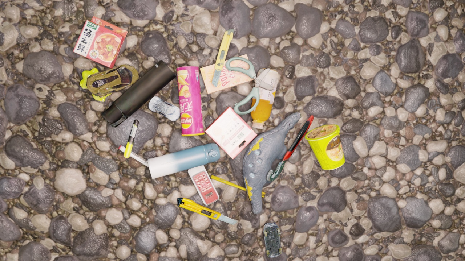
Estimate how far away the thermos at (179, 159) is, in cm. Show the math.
Edges: (149, 169), (219, 150)
Actual size parallel to the image plane ≈ 22.6 cm
Apparent size = √((219 − 149)² + (169 − 150)²) = 73 px
Focal length ≈ 330 px
Distance = focal length × actual size ÷ apparent size = 330 × 22.6 ÷ 73 = 102.2 cm
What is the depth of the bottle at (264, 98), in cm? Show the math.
Edges: (270, 68), (254, 128)
Actual size parallel to the image plane ≈ 19.5 cm
Apparent size = √((270 − 254)² + (128 − 68)²) = 62 px
Distance = focal length × actual size ÷ apparent size = 330 × 19.5 ÷ 62 = 103.8 cm
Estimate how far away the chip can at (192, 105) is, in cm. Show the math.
Edges: (187, 66), (193, 135)
Actual size parallel to the image plane ≈ 21.5 cm
Apparent size = √((193 − 187)² + (135 − 66)²) = 69 px
Distance = focal length × actual size ÷ apparent size = 330 × 21.5 ÷ 69 = 102.8 cm
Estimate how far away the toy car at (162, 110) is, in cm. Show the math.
Edges: (149, 101), (179, 116)
Actual size parallel to the image plane ≈ 10.6 cm
Apparent size = √((179 − 149)² + (116 − 101)²) = 34 px
Distance = focal length × actual size ÷ apparent size = 330 × 10.6 ÷ 34 = 102.9 cm
